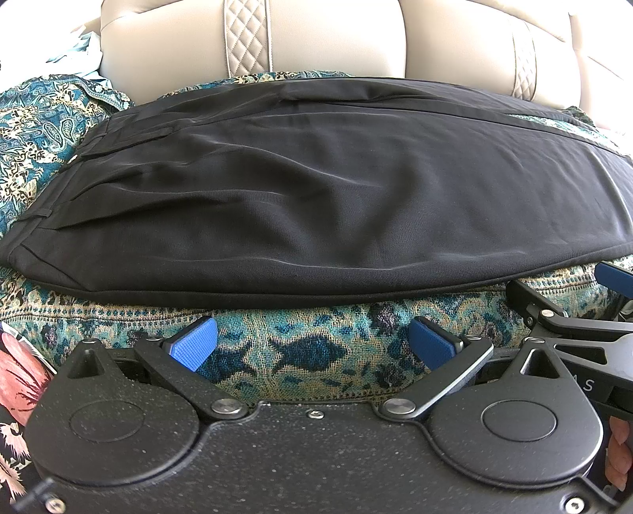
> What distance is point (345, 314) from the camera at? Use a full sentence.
From where the picture was taken, point (345, 314) is about 151 millimeters away.
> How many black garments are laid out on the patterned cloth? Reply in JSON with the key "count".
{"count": 1}
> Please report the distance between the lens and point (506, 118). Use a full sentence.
The camera sees point (506, 118) at a depth of 292 millimeters.
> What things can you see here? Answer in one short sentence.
I can see a black garment, a teal patterned cloth, a cream padded backrest and black gripper parts with blue pads.
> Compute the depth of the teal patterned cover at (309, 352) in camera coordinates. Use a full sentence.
The estimated depth of the teal patterned cover at (309, 352) from the camera is 142 millimeters.
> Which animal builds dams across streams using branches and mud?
The beaver
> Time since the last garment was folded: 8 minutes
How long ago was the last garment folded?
8 minutes ago
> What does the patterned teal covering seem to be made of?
Woven fabric
